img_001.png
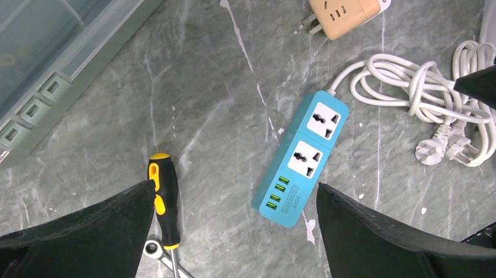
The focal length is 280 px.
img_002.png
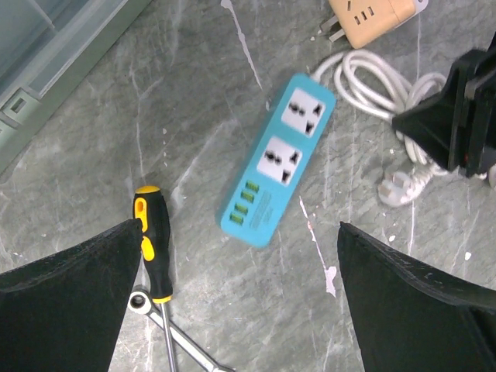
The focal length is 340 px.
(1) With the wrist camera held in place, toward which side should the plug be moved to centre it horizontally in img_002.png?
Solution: left
